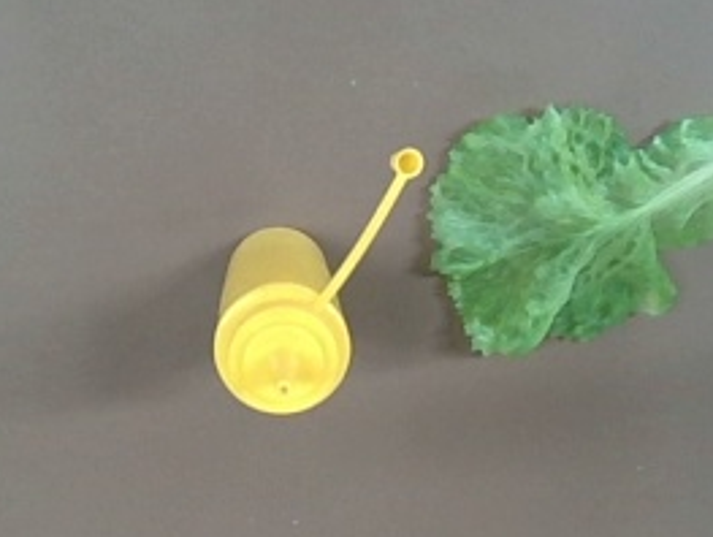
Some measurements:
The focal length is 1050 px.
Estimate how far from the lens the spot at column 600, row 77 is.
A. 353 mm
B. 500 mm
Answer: B
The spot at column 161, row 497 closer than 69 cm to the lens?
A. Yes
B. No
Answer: A
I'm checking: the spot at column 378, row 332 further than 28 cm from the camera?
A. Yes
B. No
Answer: A
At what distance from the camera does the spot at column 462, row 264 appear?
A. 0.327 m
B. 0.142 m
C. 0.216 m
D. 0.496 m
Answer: D
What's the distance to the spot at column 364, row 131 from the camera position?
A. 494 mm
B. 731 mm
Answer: A
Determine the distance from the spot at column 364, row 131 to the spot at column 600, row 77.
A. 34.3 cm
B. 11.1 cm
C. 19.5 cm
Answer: B
